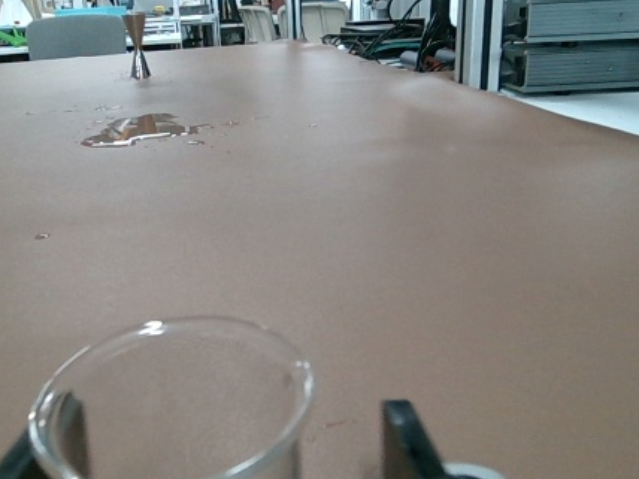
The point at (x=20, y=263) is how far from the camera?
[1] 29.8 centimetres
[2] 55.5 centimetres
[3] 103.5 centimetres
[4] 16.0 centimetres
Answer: 1
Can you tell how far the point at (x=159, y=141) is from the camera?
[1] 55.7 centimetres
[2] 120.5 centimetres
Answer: 1
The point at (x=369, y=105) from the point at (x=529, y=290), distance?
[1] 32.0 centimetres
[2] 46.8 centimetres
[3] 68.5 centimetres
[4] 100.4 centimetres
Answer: 2
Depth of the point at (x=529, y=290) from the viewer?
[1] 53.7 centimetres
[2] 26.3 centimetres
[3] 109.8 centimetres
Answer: 2
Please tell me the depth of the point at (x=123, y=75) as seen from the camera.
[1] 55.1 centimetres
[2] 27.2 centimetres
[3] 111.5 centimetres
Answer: 3
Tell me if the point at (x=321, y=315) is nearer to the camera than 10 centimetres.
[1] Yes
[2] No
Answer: 2
